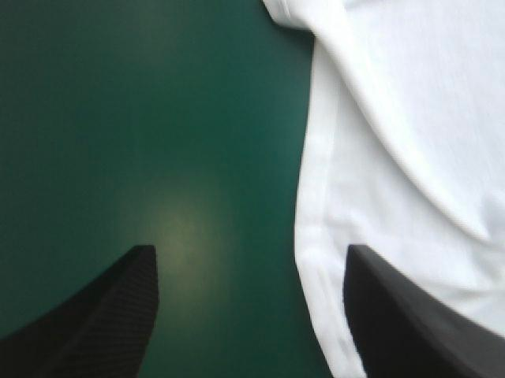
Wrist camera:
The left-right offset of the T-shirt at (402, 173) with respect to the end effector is 4.4 inches to the right.
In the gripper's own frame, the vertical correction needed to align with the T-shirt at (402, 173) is 1.2 inches down.
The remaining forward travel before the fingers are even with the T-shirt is 6.4 inches.
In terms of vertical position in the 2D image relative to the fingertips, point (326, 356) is further down.
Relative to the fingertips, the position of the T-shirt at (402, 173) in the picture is higher.
